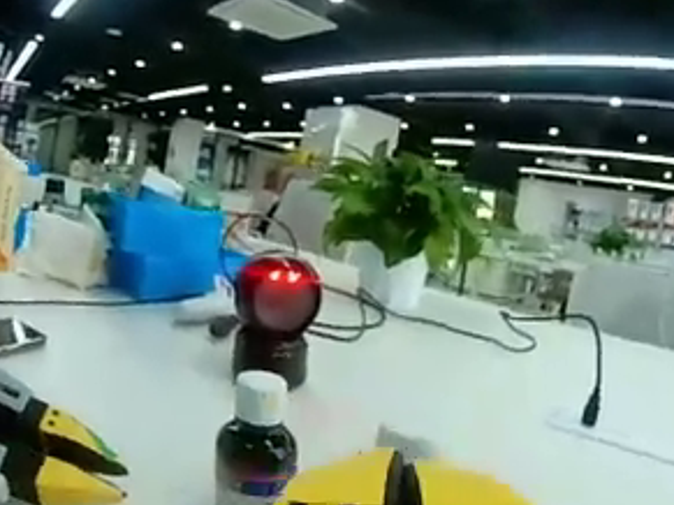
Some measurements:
Estimate the distance between the camera and the scanner @ (276, 311).
About 47.7cm
Estimate the distance between the camera and pixel (98, 350).
About 48.9cm
Estimate the distance between the camera and the blue bin @ (165, 246).
About 70.6cm
Estimate the distance between the camera and pixel (538, 425).
About 46.6cm
